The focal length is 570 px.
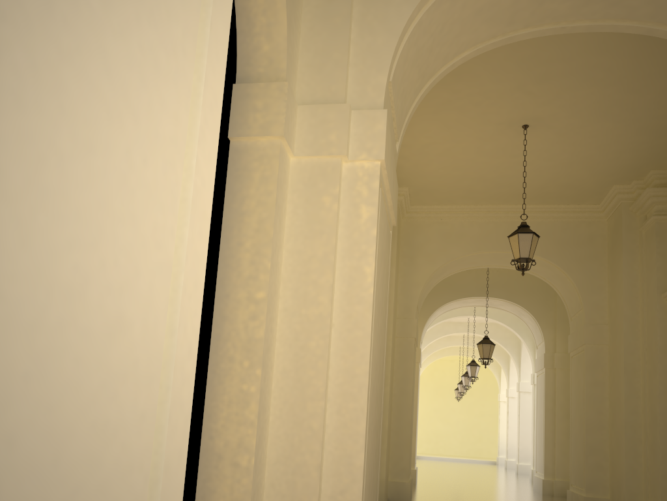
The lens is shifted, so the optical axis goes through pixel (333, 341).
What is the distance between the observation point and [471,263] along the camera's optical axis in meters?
13.7

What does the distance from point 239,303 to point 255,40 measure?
202 cm

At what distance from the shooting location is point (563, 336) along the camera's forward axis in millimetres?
16444

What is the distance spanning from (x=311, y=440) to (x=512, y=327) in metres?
19.2

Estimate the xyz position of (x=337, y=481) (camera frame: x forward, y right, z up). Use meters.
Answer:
(4.15, 0.03, -1.02)

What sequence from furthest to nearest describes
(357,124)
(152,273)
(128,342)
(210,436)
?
(357,124) > (210,436) > (152,273) > (128,342)

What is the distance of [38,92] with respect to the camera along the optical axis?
693 mm

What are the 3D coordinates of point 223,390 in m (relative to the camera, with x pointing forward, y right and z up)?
(3.99, -0.77, -0.34)

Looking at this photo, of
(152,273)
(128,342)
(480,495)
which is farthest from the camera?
(480,495)

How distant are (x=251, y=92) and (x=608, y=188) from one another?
9604 millimetres

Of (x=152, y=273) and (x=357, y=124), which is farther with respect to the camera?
(x=357, y=124)

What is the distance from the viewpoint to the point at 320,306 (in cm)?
428

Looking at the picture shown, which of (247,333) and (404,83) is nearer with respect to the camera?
(247,333)

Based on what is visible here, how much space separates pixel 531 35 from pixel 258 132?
137 inches

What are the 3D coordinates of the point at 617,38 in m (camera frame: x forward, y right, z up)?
(7.26, 3.62, 3.85)

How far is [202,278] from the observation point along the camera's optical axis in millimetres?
1192

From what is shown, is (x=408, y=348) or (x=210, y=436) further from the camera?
(x=408, y=348)

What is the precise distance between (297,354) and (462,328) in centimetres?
2268

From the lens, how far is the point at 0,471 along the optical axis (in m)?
0.66

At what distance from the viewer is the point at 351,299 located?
4.35 metres

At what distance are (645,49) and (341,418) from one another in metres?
6.73

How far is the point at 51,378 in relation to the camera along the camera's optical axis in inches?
29.0

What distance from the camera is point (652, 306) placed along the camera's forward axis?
10.5 m
